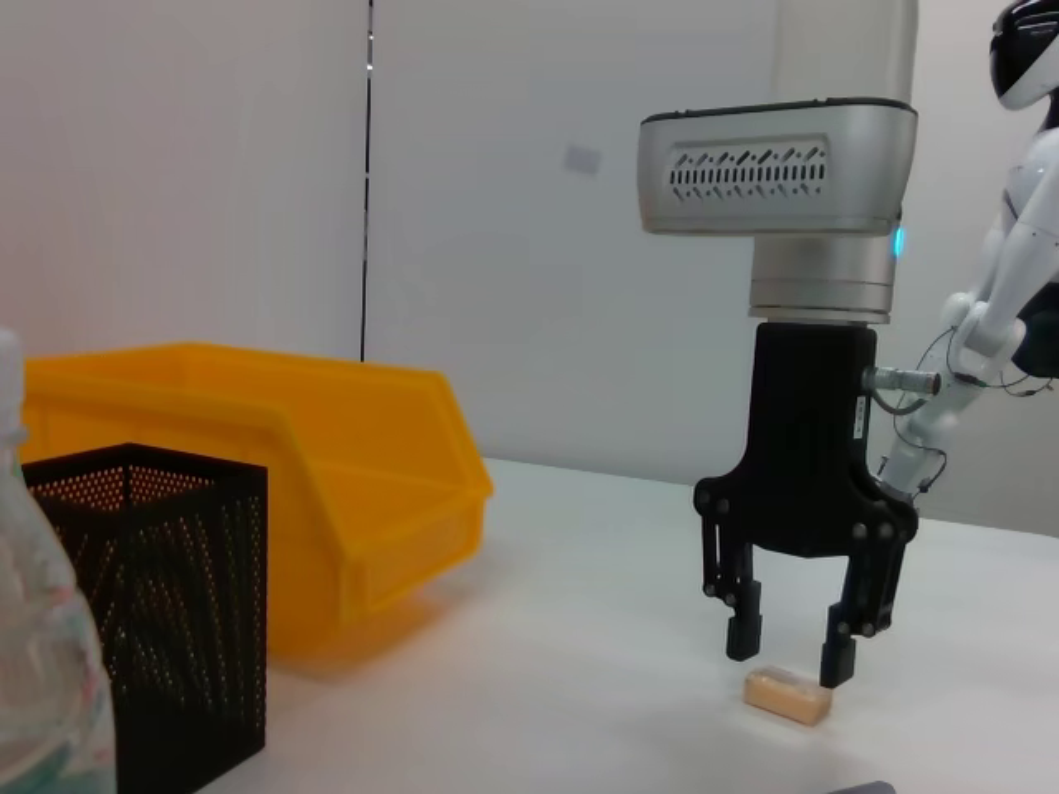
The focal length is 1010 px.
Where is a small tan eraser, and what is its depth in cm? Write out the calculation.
Position in the image: (773, 690)
Edges: (780, 715), (794, 675)
Size in pixels = √((794 - 780)² + (715 - 675)²) = 42 px
Actual size ≈ 1.9 cm
Depth = focal length × actual size / size in pixels = 1010 × 1.9 / 42 = 45.7 cm
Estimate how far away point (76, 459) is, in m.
0.37
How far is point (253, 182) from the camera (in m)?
0.75
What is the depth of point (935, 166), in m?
2.32
